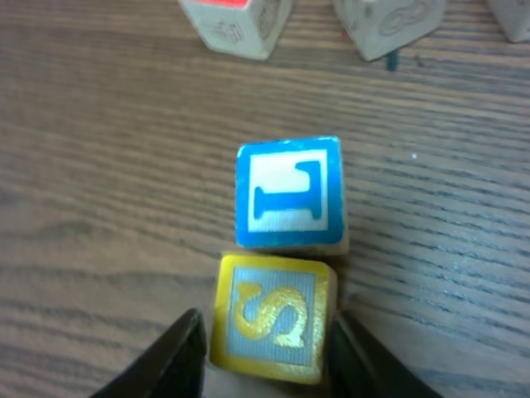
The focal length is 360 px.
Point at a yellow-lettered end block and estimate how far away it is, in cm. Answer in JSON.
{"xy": [274, 304], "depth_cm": 9.2}
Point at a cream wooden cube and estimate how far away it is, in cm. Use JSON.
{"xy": [240, 25], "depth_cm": 13.2}
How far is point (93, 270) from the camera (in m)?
0.145
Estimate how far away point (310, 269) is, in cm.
9.3
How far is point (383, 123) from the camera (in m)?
0.130
